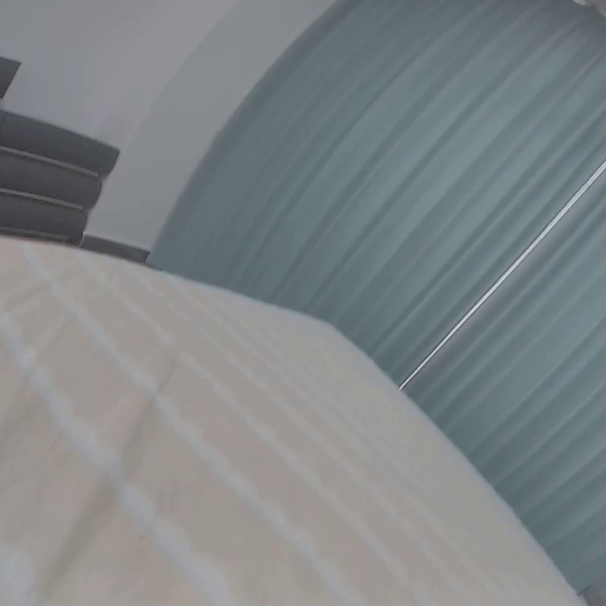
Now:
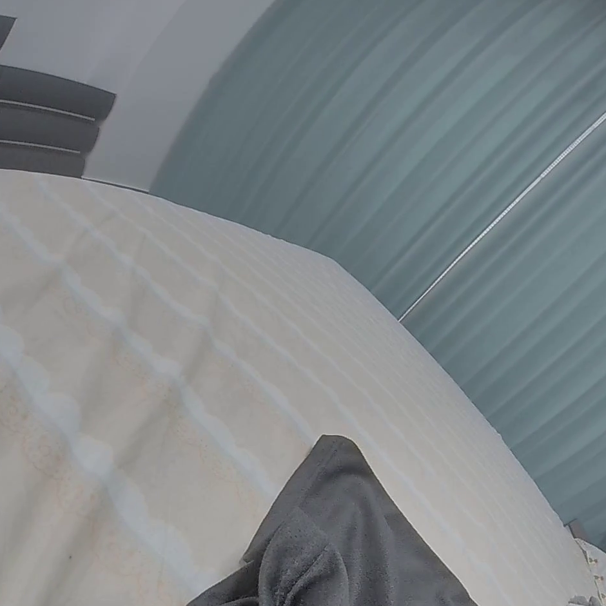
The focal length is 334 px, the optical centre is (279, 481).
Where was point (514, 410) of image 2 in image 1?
[524, 476]
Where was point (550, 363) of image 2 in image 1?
[561, 426]
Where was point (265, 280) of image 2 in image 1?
[238, 364]
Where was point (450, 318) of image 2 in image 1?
[454, 382]
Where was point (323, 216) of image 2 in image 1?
[322, 279]
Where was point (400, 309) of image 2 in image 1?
[402, 374]
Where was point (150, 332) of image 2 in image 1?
[13, 497]
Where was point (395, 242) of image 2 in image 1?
[396, 304]
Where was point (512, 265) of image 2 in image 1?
[518, 324]
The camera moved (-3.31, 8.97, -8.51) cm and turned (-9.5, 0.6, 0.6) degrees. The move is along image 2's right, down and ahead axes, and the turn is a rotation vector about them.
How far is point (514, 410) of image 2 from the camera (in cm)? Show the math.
Match in image 1: (524, 476)
Lens distortion: too large to triangulate
Depth ≈ 128.5 cm
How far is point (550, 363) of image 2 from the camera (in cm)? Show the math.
Match in image 1: (561, 426)
Lens distortion: too large to triangulate
Depth ≈ 112.5 cm
